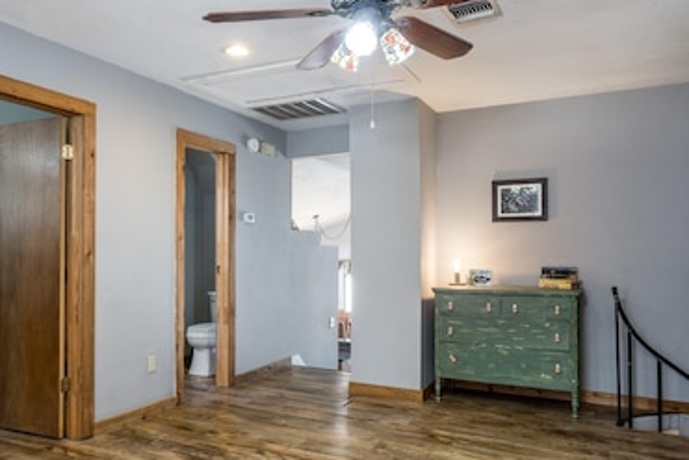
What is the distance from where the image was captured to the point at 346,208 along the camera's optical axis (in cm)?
965

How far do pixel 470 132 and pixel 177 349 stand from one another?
3.05m

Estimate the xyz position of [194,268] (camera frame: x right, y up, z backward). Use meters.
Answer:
(-1.67, -0.43, -5.77)

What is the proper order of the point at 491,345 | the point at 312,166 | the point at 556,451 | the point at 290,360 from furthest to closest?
the point at 312,166 > the point at 290,360 > the point at 491,345 > the point at 556,451

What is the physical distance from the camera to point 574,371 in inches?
160

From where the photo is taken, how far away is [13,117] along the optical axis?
372 centimetres

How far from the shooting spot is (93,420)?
127 inches

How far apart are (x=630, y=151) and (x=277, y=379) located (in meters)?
3.44

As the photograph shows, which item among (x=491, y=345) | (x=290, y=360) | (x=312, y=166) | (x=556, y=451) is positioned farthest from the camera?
(x=312, y=166)

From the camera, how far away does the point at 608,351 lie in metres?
4.42

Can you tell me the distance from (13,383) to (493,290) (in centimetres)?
347

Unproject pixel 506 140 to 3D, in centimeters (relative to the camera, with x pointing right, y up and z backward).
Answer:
(132, 74, -475)

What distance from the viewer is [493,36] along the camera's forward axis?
321 centimetres

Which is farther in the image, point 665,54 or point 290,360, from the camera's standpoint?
point 290,360

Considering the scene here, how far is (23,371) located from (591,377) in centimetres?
419

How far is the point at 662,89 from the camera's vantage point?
4.37 metres

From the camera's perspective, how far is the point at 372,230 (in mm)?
4541

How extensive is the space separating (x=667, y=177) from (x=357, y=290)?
246cm

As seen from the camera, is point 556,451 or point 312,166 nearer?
point 556,451

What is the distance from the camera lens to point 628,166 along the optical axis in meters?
4.45

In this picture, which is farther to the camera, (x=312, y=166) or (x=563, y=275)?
(x=312, y=166)

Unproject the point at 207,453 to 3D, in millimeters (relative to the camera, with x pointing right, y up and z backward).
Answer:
(-808, -1307, -3014)

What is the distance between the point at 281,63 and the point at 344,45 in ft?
4.23
